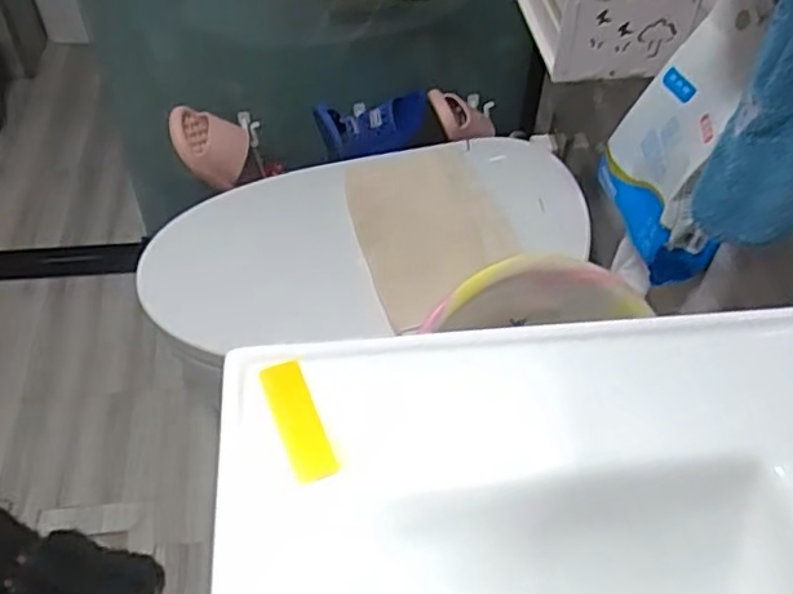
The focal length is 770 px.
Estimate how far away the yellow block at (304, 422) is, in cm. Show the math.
Endpoints: (274, 364), (320, 480)
Physical size ~ 8.3 cm
Size in pixels = sqrt((320 - 274)**2 + (480 - 364)**2) = 125 px
Distance from the camera = focal length * physical size / size in pixels = 770 * 8.3 / 125 = 51.1 cm
